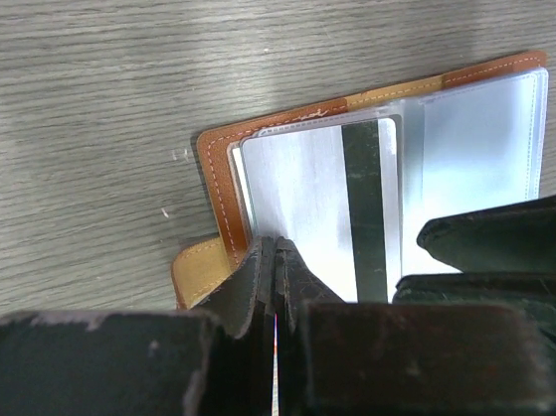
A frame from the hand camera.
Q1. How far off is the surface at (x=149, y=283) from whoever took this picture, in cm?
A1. about 14.7 cm

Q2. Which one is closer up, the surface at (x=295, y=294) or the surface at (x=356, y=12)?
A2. the surface at (x=295, y=294)

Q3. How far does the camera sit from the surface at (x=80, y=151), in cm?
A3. about 12.3 cm

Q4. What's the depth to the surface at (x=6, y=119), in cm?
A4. about 11.4 cm

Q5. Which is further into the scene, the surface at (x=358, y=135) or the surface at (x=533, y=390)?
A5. the surface at (x=358, y=135)

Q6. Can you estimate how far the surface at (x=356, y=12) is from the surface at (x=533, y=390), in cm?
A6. about 13.8 cm

